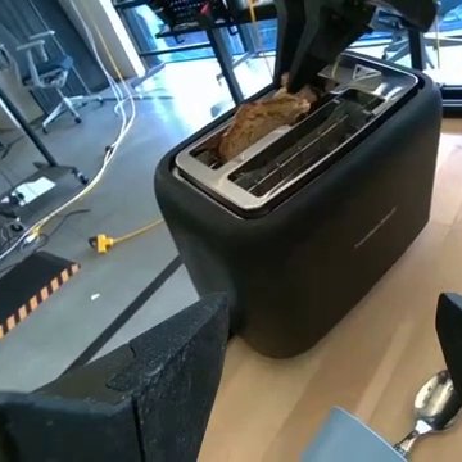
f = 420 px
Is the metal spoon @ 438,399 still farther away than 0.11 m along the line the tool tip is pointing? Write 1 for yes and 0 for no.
1
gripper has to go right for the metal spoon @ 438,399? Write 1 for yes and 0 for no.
1
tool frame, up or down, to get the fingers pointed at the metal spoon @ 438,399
down
